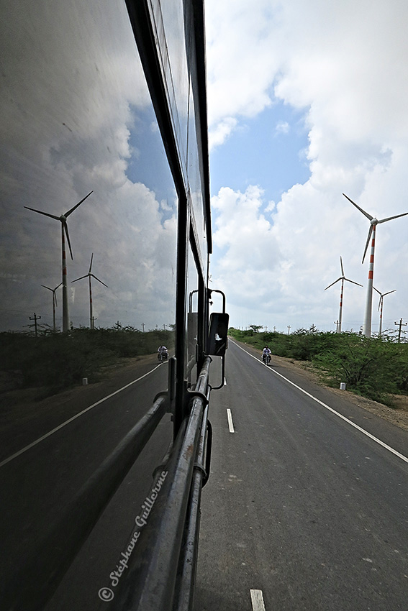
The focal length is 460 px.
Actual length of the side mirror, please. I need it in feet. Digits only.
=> 1.2
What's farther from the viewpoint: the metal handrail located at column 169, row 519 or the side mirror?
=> side mirror
